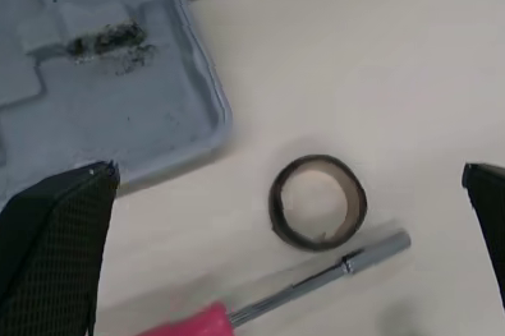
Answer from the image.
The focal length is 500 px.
| object width the dark tape roll at pixel column 326, row 165 | 4.1 centimeters. |
